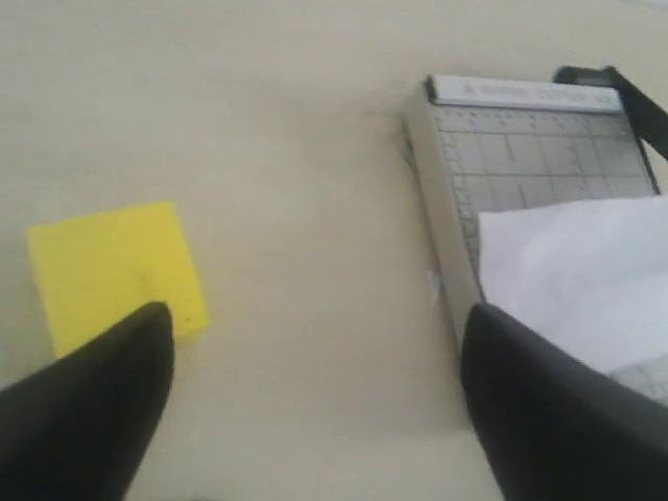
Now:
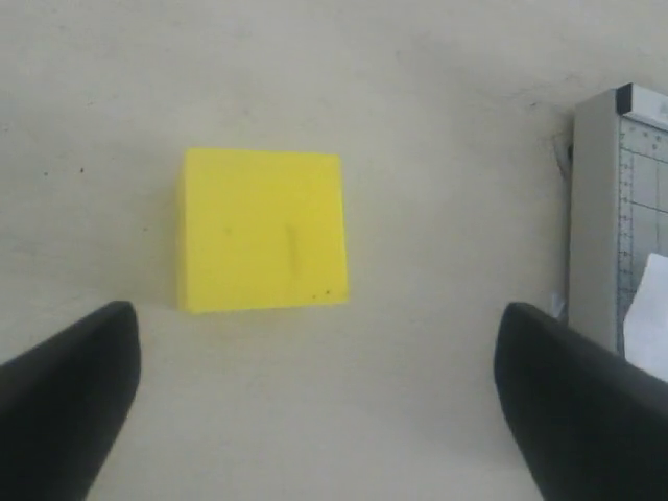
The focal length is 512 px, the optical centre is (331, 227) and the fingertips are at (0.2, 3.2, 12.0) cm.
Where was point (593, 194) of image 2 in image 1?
[432, 176]
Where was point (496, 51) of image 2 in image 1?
[322, 76]
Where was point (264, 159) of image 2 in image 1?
[102, 219]
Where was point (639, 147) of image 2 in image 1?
[457, 126]
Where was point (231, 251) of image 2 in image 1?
[87, 305]
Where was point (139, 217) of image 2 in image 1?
[21, 300]
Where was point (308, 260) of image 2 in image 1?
[163, 296]
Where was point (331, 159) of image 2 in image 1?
[166, 203]
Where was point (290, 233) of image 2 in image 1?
[141, 276]
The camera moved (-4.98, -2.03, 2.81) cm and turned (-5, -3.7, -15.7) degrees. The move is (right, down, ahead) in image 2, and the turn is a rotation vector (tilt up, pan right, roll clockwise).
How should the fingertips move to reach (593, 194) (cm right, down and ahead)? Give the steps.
In image 1: (432, 176)
Lens distortion: small
Corrected for the turn = (432, 176) rotated by (5, 3.7, 15.7) degrees = (484, 165)
Shift in x = 484 − 593 = -109 px
Pixels from centre = 484 − 331 = 153 px
Depth = (focal length × move right − pixels from centre × move ahead) ÷ shift = (512 × (-4.98) − 153 × 2.81) ÷ (-109) = (-2549.76 − 429.93) ÷ (-109) = -2979.69 ÷ (-109) = 27.3 cm
Right of the camera ≈ 13.8 cm
Down from the camera ≈ -1.7 cm
Offset = (right, down, depth) − fingertips = (13.8, -1.7, 27.3) − (0.2, 3.2, 12.0) = (13.6, -4.9, 15.3) cm
Between the fingers? no
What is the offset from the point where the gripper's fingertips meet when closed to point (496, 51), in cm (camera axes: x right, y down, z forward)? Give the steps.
In image 1: (322, 76)
Lens distortion: small
Corrected for the turn = (322, 76) rotated by (5, 3.7, 15.7) degrees = (404, 34)
Shift in x = 404 − 496 = -92 px
Pixels from centre = 404 − 331 = 73 px
Depth = (focal length × move right − pixels from centre × move ahead) ÷ shift = (512 × (-4.98) − 73 × 2.81) ÷ (-92) = (-2549.76 − 205.13) ÷ (-92) = -2754.89 ÷ (-92) = 29.9 cm
Right of the camera = (x − centre x) × depth ÷ focal length = (496 − 331) × 29.9 ÷ 512 = 9.6 cm
Down from the camera = (y − centre y) × depth ÷ focal length = (51 − 227) × 29.9 ÷ 512 = -10.3 cm
Offset = (right, down, depth) − fingertips = (9.6, -10.3, 29.9) − (0.2, 3.2, 12.0) = (9.4, -13.5, 17.9) cm
Between the fingers? no
